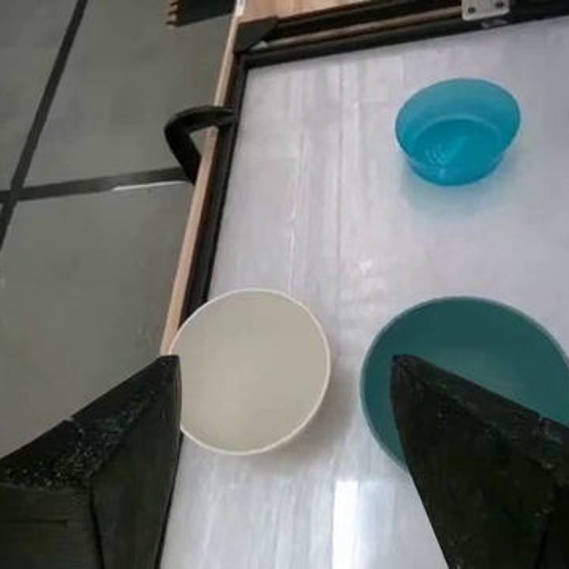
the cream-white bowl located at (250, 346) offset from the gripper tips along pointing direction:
35.9 centimeters.
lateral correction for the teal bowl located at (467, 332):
Right.
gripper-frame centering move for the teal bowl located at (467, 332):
18.2 centimeters to the right and 12.6 centimeters down.
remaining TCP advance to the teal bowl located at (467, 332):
29.9 centimeters.
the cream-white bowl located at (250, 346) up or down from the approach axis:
Down.
